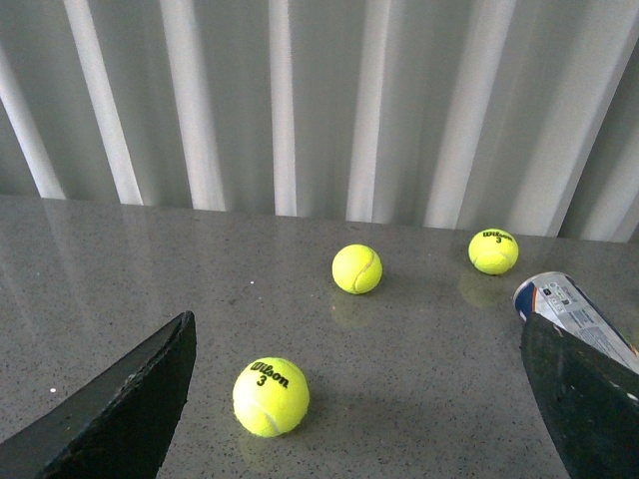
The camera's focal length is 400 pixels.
Query: For a 10 centimeters opening, is the ball narrow enough? True or false?
Result: true
Query: Tell me how far into the scene the ball sits, measured from the camera. Report lengths in centimeters.
Result: 33.0
